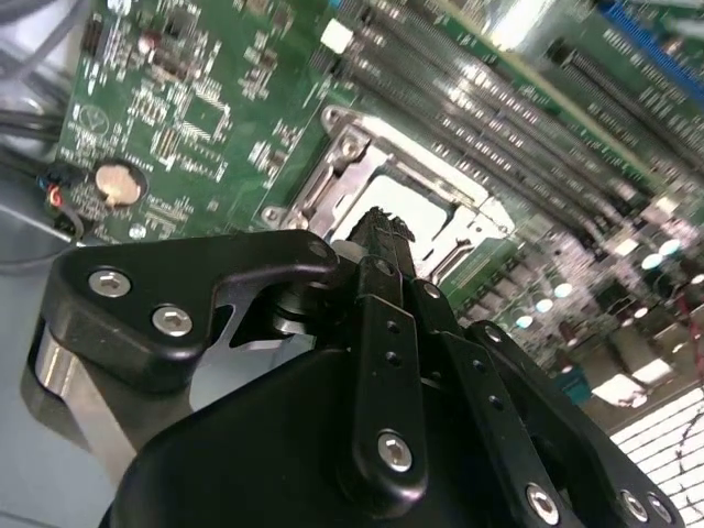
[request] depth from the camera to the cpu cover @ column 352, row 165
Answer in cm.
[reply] Somewhere near 18.3 cm.
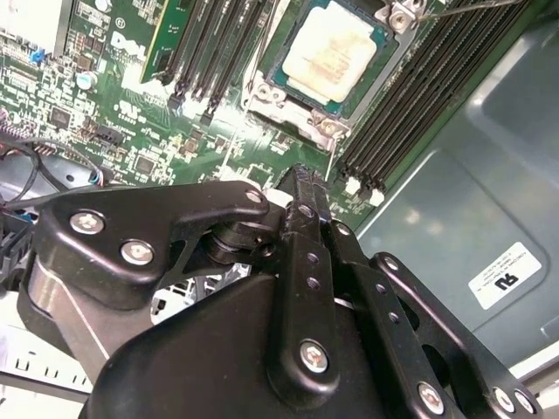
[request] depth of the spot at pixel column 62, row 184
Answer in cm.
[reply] Somewhere near 24.3 cm.
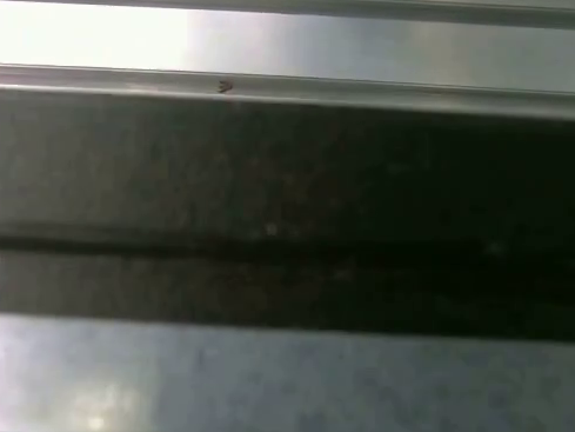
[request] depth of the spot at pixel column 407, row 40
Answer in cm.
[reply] Somewhere near 21.5 cm.
